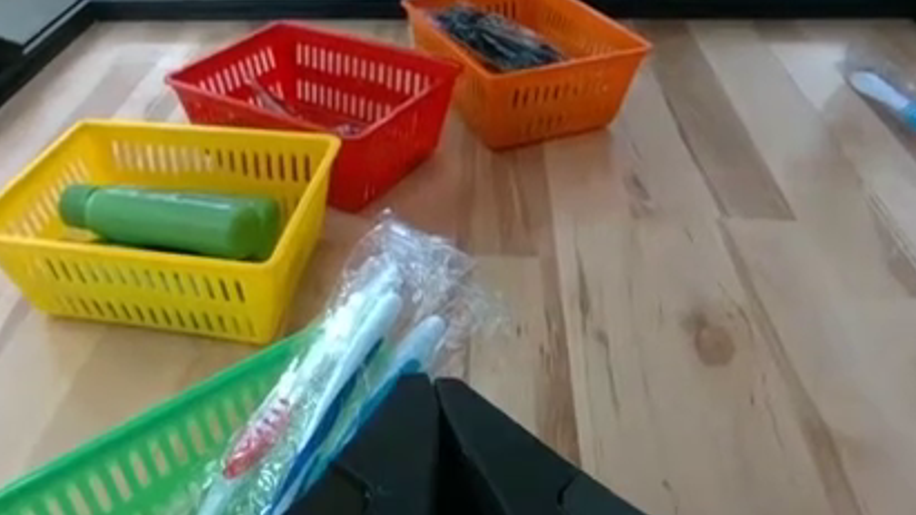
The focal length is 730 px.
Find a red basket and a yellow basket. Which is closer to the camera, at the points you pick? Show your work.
Red basket: pixel (364, 90), depth ≈ 48.0 cm
Yellow basket: pixel (219, 299), depth ≈ 32.4 cm
Depths: 32.4 < 48.0
Closer to the camera: yellow basket
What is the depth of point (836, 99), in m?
0.492
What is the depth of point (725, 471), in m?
0.273
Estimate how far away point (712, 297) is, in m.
0.347
